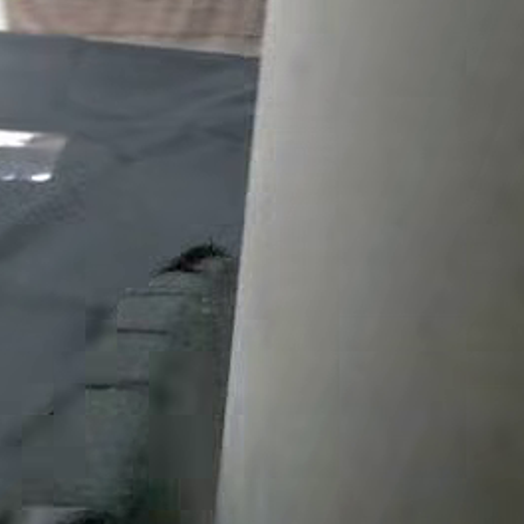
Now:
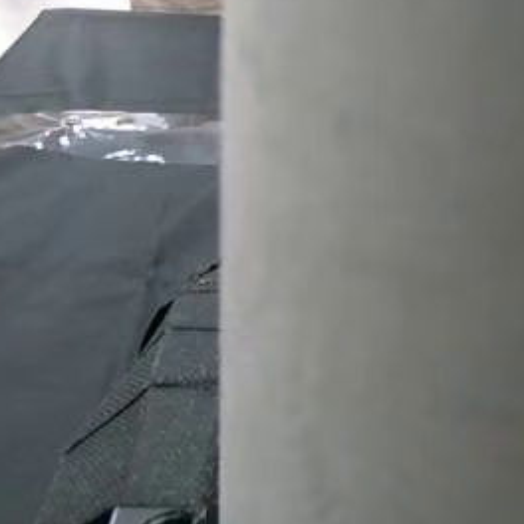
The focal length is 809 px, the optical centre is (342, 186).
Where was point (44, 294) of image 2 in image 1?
out of view
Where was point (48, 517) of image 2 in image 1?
on the gripper
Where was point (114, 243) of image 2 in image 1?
out of view
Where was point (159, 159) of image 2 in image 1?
out of view
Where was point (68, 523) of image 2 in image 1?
on the gripper
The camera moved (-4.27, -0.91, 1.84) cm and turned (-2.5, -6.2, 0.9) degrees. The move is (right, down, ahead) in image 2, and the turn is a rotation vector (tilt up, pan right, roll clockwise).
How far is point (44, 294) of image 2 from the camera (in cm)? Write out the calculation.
Match in image 1: out of view, so can't triangulate
Depth ≈ 32.0 cm
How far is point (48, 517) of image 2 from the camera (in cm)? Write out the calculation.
Match in image 1: it moves with the camera, so can't triangulate
Depth ≈ 6.5 cm
